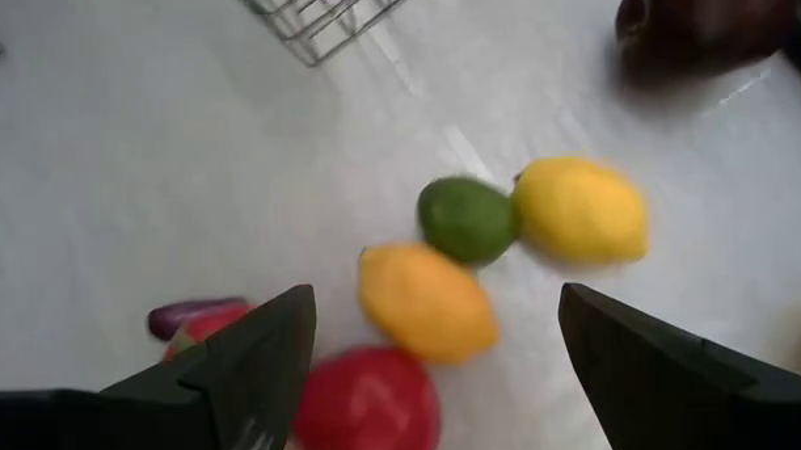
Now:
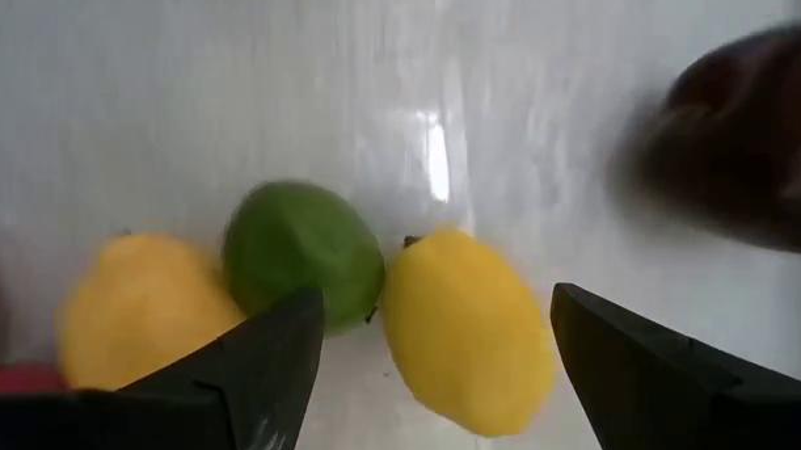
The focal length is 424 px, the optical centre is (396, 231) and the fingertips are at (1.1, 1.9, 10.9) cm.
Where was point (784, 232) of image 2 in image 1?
[720, 60]
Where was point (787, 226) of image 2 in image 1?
[718, 56]
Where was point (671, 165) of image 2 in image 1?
[640, 61]
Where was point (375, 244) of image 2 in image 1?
[500, 194]
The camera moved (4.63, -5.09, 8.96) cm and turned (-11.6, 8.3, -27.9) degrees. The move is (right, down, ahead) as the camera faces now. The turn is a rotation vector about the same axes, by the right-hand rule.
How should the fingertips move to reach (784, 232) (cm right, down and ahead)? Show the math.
Match in image 1: (720, 60)
Lens distortion: small
Corrected for the turn = (720, 60) rotated by (11.6, -8.3, 27.9) degrees = (708, 137)
Disparity in y = 137 - 232 = -95 px
Pixels from centre = 137 - 231 = -94 px
Depth = (focal length * move down - pixels from centre * move ahead) / disparity = (424 * (-5.09) - (-94) * 8.96) / (-95) = (-2158.16 - (-842.24)) / (-95) = -1315.92 / (-95) = 13.9 cm
Right of the camera ~ 12.9 cm
Down from the camera ~ 0.0 cm
Offset = (right, down, depth) - fingertips = (12.9, 0.0, 13.9) - (1.1, 1.9, 10.9) = (11.8, -1.9, 3.0) cm
Between the fingers? no
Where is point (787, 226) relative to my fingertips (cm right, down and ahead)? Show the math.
Match in image 1: (718, 56)
Lens distortion: small
Corrected for the turn = (718, 56) rotated by (11.6, -8.3, 27.9) degrees = (709, 133)
Disparity in y = 133 - 226 = -93 px
Pixels from centre = 133 - 231 = -98 px
Depth = (focal length * move down - pixels from centre * move ahead) / disparity = (424 * (-5.09) - (-98) * 8.96) / (-93) = (-2158.16 - (-878.08)) / (-93) = -1280.08 / (-93) = 13.8 cm
Right of the camera ~ 12.9 cm
Down from the camera ~ -0.2 cm
Offset = (right, down, depth) - fingertips = (12.9, -0.2, 13.8) - (1.1, 1.9, 10.9) = (11.8, -2.1, 2.9) cm
Between the fingers? no
